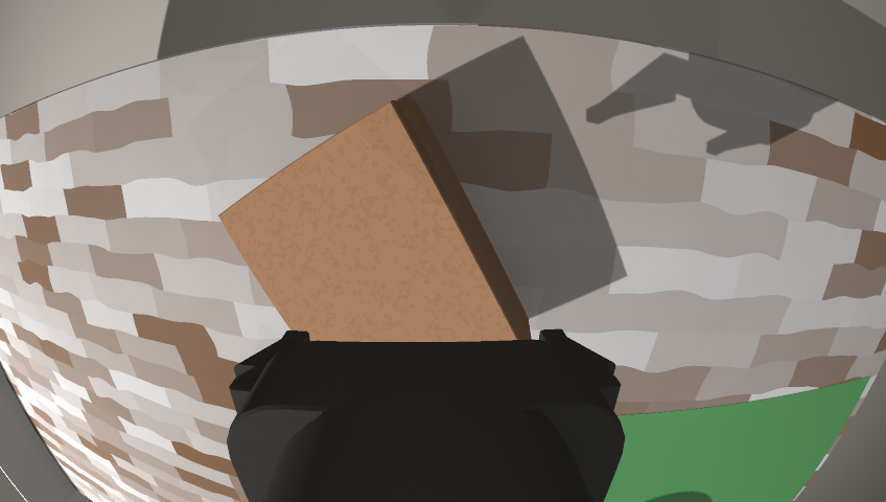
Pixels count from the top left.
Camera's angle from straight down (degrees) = 22
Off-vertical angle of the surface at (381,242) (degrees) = 90
